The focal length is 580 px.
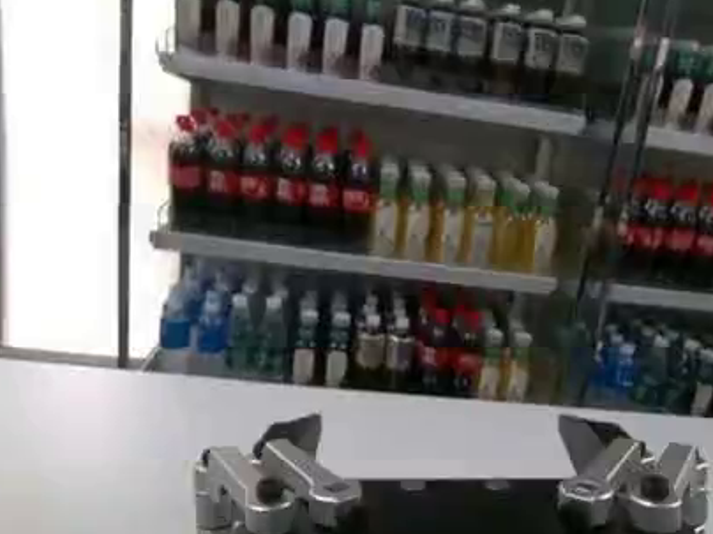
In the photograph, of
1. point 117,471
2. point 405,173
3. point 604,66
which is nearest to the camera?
point 117,471

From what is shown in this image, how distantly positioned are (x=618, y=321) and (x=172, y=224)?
3.695ft

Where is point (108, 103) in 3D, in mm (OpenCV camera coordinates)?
(-727, -484, 1805)

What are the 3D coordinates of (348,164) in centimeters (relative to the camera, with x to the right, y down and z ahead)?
(-1.3, -21.9, 126.3)

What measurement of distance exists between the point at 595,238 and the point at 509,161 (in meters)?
0.486

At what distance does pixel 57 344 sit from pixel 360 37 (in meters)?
1.485

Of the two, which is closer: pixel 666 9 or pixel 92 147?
pixel 666 9

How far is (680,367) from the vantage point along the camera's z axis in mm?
1357

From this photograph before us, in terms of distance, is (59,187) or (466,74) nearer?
(466,74)

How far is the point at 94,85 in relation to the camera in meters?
1.793

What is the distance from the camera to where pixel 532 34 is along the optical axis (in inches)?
47.37

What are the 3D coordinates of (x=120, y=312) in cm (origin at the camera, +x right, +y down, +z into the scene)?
(-46.7, 9.3, 120.8)

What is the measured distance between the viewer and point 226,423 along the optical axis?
468 mm

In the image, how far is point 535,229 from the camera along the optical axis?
1.273 metres

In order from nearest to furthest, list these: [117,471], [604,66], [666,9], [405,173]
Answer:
[117,471] < [666,9] < [604,66] < [405,173]

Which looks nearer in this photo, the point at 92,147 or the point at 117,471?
the point at 117,471

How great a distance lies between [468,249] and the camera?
1288 millimetres

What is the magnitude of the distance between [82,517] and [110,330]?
177.1 cm

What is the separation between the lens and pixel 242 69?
3.885 ft

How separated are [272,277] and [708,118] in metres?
1.082

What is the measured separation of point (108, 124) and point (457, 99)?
1140mm

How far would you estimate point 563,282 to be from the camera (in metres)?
1.266

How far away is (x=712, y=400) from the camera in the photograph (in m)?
1.366
